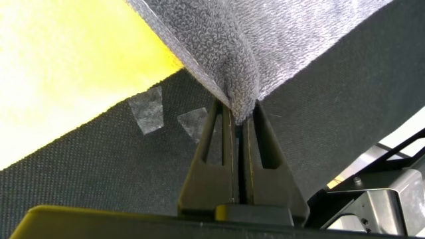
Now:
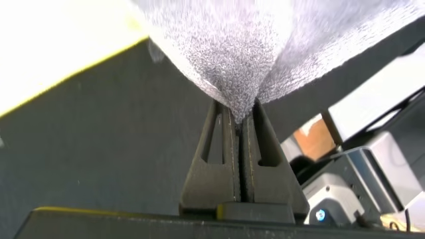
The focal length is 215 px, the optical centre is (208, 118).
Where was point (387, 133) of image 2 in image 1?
[415, 173]
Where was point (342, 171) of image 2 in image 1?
[359, 208]
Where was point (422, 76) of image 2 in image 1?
out of view
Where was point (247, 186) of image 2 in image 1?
on the gripper
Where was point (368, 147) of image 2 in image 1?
[394, 188]
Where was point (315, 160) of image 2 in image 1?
[329, 193]
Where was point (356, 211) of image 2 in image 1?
out of view
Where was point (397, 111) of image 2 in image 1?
[424, 139]
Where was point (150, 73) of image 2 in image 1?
[142, 158]
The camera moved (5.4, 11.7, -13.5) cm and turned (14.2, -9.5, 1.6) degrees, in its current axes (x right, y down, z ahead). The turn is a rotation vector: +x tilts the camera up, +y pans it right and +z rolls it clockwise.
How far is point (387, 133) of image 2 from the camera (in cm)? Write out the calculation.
In image 1: (415, 173)
Lens distortion: small
Without the rotation = (415, 173) rotated by (-14.2, 9.5, -1.6) degrees = (533, 247)
Shift in x = 533 - 387 = 146 px
Pixels from centre = 533 - 208 = 325 px
Depth = (focal length * move right - pixels from centre * move ahead) / shift = (215 * 5.4 - 325 * (-13.5)) / 146 = (1161 - (-4387.5)) / 146 = 5548.5 / 146 = 38.0 cm
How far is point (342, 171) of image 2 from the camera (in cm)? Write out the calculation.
In image 1: (359, 208)
Lens distortion: small
Without the rotation = (359, 208) rotated by (-14.2, 9.5, -1.6) degrees = (458, 296)
Shift in y = 296 - 171 = 125 px
Pixels from centre = 296 - 118 = 178 px
Depth = (focal length * move down - pixels from centre * move ahead) / shift = (215 * 11.7 - 178 * (-13.5)) / 125 = (2515.5 - (-2403)) / 125 = 4918.5 / 125 = 39.3 cm
